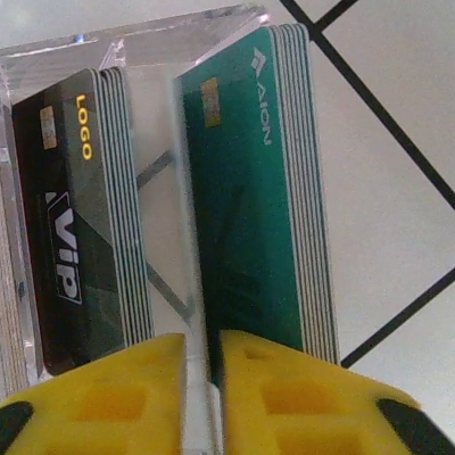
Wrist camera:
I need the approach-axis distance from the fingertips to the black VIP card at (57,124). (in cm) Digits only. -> 4.2
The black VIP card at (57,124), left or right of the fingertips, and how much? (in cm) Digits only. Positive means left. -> 3.6
